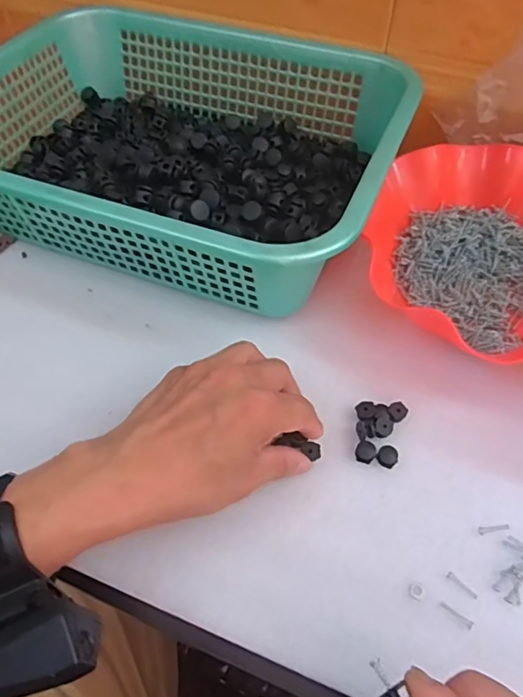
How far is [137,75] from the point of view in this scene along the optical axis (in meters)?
0.597

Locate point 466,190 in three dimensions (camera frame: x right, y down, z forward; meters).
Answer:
(0.183, -0.141, 0.474)

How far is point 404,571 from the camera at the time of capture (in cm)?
32.1

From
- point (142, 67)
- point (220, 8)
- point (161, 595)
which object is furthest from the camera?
point (142, 67)

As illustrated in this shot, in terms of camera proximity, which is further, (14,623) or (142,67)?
(142,67)

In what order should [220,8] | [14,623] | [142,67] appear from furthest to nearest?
[142,67], [220,8], [14,623]

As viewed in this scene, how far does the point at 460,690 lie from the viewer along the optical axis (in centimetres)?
22.1

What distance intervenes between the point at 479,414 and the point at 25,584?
0.995 feet

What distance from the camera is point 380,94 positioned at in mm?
506

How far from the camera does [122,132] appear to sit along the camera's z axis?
1.833 feet

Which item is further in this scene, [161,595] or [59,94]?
[59,94]

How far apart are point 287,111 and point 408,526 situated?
424mm

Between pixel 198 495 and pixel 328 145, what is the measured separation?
39.2cm

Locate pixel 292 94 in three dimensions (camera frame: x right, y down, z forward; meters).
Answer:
(0.031, -0.258, 0.542)

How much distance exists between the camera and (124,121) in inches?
22.49

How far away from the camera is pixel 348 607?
310 mm

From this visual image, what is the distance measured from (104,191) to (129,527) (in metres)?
0.275

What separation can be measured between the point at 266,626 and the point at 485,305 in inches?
11.44

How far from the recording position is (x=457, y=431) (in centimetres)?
37.2

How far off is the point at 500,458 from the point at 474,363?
7.6cm

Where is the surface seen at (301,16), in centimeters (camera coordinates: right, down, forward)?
(3.8, -31.3, 50.2)

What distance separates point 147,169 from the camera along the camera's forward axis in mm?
433

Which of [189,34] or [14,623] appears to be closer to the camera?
[14,623]
